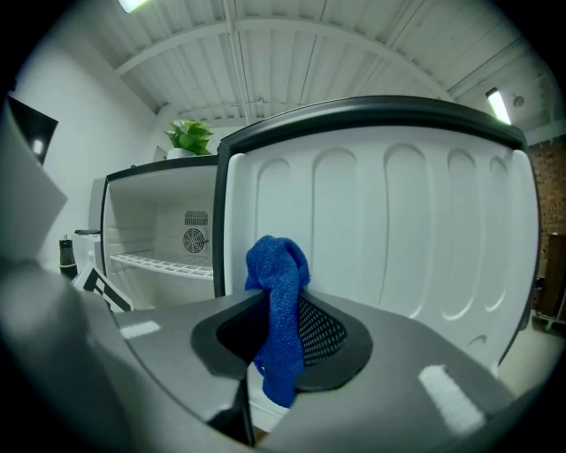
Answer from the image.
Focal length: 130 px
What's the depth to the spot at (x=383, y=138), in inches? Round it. about 4 inches
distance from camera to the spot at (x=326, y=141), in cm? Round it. about 11 centimeters
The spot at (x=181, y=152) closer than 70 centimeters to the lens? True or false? true
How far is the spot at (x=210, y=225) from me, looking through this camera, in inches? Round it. about 16 inches
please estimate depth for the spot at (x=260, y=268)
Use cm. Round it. about 10 centimeters
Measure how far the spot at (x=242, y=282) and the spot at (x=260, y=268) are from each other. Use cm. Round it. about 5 centimeters
